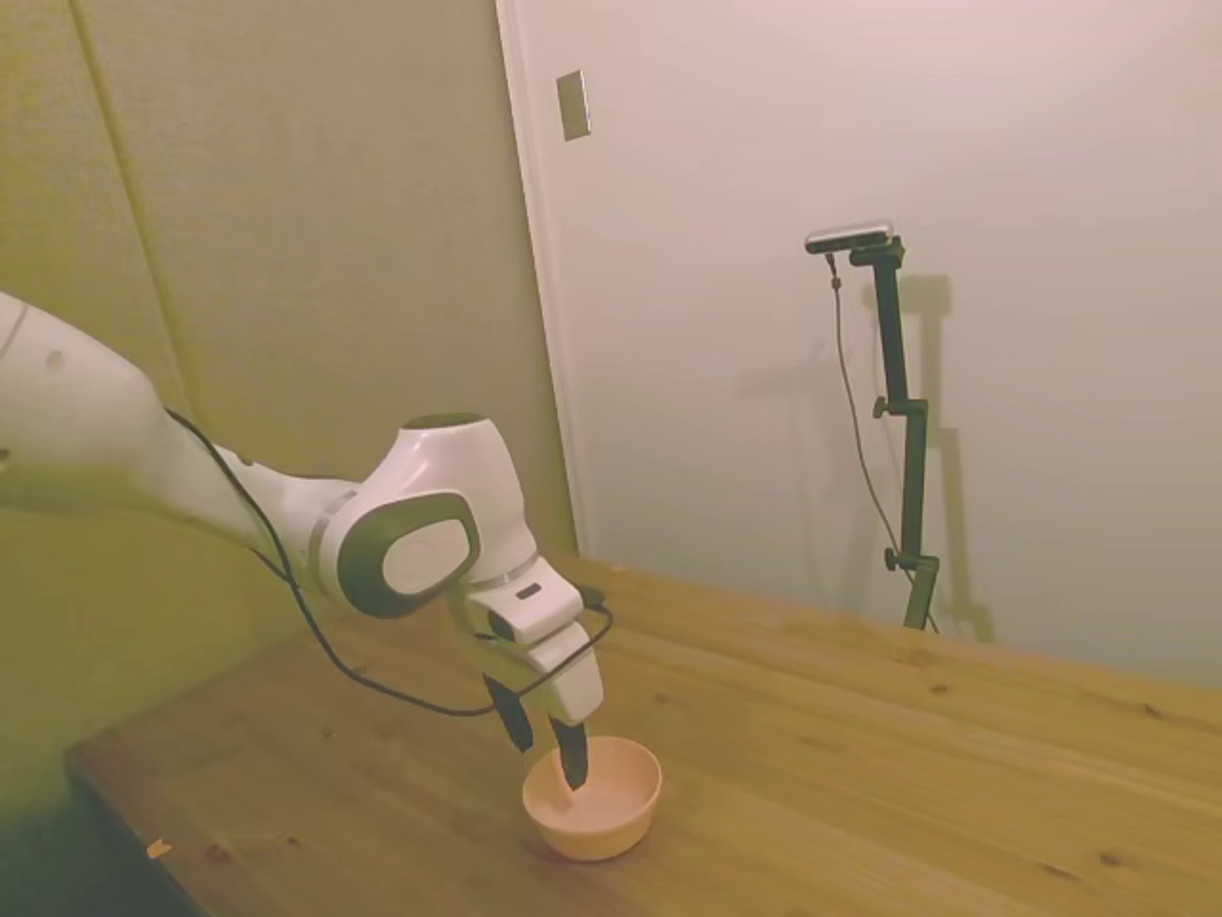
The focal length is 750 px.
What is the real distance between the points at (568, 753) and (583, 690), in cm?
9.2
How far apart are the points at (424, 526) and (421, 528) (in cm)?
0.3
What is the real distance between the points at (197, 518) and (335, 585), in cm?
11.6
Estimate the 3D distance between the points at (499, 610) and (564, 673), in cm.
7.1
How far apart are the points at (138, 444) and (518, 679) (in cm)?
35.2
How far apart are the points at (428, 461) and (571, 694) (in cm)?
21.4
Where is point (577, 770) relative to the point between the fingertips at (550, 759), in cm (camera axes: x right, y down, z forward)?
2.7, -0.7, -4.4
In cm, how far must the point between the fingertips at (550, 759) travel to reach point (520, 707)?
5.6
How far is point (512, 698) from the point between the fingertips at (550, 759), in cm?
6.7
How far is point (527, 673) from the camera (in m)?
0.626
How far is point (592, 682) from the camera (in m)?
0.601
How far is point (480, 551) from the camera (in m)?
0.576
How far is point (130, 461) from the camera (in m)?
0.424
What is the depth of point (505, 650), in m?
0.653
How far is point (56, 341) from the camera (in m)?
0.389
